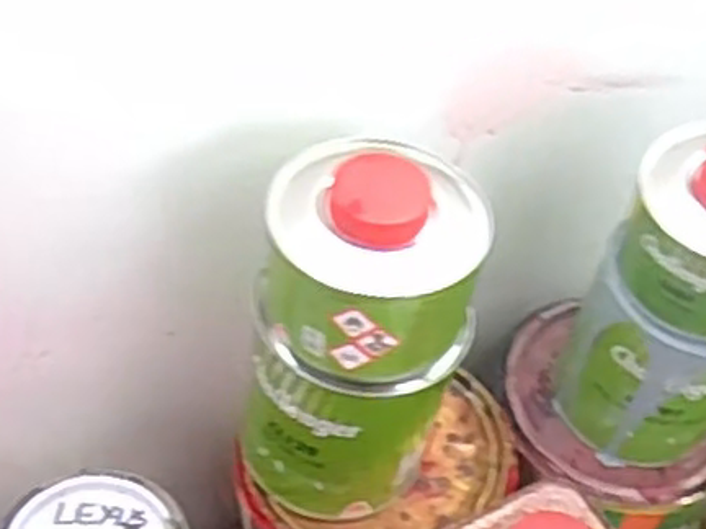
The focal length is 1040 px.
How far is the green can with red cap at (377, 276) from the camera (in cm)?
48.6
